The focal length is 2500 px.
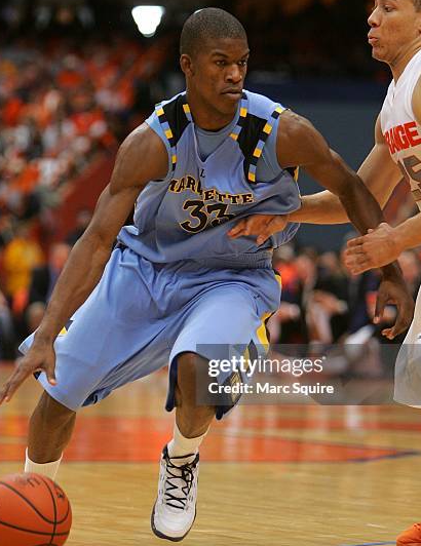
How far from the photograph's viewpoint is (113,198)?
35.4 feet

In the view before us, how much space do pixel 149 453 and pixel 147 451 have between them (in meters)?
0.22

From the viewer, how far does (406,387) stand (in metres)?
11.3

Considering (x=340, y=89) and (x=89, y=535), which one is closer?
(x=89, y=535)

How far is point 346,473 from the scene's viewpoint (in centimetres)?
1655

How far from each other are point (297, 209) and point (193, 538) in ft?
5.38

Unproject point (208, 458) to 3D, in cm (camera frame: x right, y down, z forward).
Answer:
(-1, 133, 1794)

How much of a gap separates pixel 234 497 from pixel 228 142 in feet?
12.4

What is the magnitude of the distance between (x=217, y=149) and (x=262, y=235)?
0.50 m

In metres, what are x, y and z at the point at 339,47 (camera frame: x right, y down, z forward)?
(2.55, -4.46, 49.40)

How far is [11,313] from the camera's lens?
37.7 meters

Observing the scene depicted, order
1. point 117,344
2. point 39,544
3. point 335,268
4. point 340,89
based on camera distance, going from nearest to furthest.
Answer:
point 39,544 < point 117,344 < point 335,268 < point 340,89

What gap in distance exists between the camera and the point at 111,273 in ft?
38.7

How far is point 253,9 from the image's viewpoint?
50.9m

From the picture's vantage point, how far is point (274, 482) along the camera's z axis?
15.7 m

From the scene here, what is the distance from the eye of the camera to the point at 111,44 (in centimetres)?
5103

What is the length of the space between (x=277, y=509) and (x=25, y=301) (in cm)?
2357

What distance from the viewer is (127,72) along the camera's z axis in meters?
49.0

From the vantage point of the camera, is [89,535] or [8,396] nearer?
[8,396]

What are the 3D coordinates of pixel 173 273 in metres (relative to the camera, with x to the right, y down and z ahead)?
(-0.17, 0.00, 11.65)

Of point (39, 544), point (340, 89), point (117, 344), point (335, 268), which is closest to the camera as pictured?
point (39, 544)

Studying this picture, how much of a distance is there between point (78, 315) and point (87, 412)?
13.6 m

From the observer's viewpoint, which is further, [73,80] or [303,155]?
[73,80]
